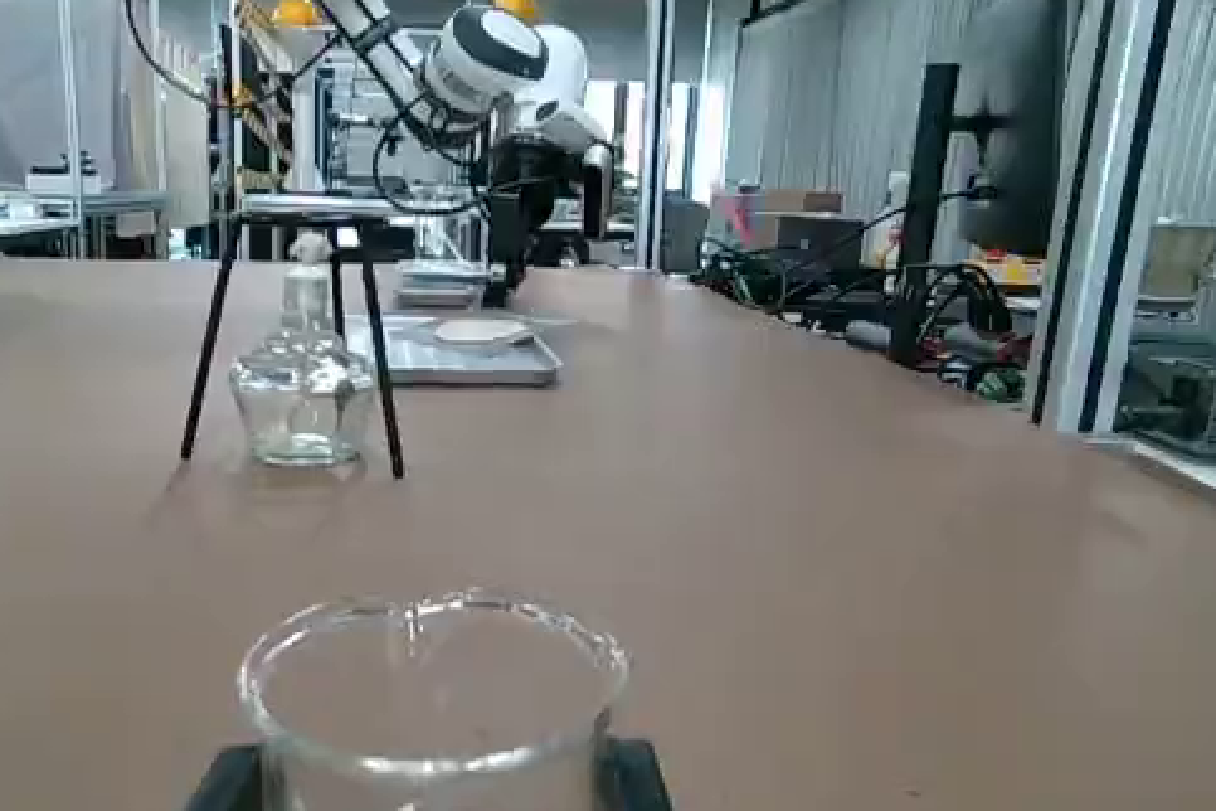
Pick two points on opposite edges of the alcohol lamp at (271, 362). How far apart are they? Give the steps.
Physical size ≈ 6.0 cm
Endpoints: (230, 375), (343, 342)
Size in the image = √((343 - 230)² + (375 - 342)²) = 118 px
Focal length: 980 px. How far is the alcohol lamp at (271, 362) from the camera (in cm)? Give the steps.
Distance from the camera = focal length × physical size / size in the image = 980 × 6.0 / 118 = 49.8 cm
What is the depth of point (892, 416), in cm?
66.3
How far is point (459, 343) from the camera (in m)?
0.82
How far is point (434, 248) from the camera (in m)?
1.27
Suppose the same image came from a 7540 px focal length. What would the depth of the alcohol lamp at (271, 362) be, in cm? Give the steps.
Distance from the camera = focal length × physical size / size in the image = 7540 × 6.0 / 118 = 383.4 cm
